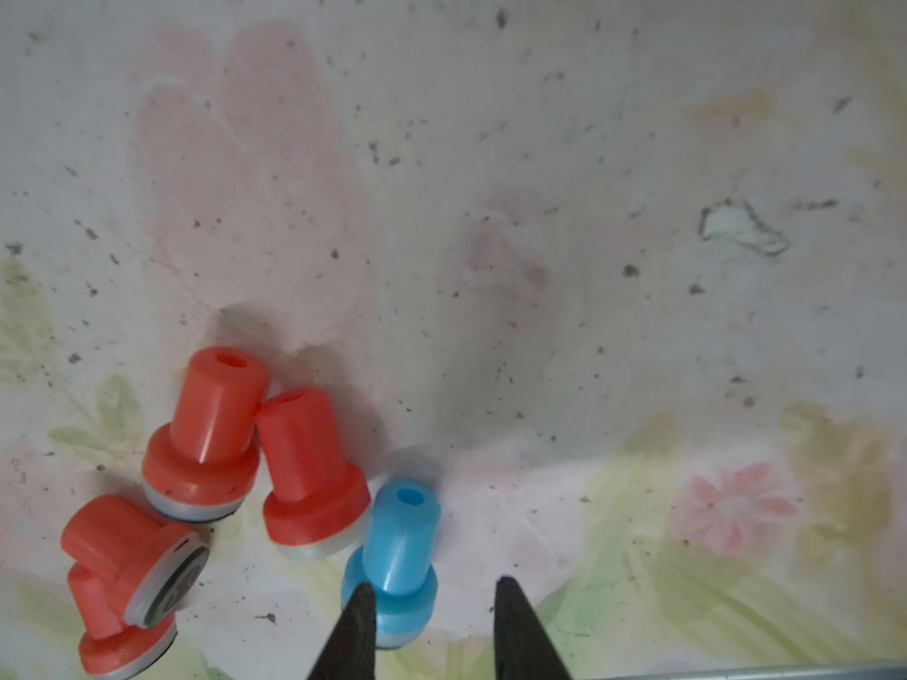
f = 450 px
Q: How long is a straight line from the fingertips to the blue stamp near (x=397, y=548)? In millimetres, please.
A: Around 19 mm to the blue stamp near (x=397, y=548).
